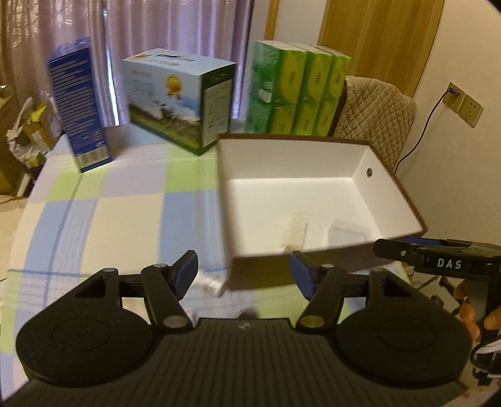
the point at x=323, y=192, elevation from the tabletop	0.0 cm
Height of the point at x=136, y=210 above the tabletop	0.0 cm
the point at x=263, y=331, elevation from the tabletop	28.5 cm
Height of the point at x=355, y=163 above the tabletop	5.7 cm
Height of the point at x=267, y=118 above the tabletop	10.1 cm
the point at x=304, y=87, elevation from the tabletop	17.8 cm
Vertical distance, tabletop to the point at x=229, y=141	10.0 cm
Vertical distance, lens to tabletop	35.0 cm
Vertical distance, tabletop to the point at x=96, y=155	3.3 cm
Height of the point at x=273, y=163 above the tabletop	4.9 cm
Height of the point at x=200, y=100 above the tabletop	14.4 cm
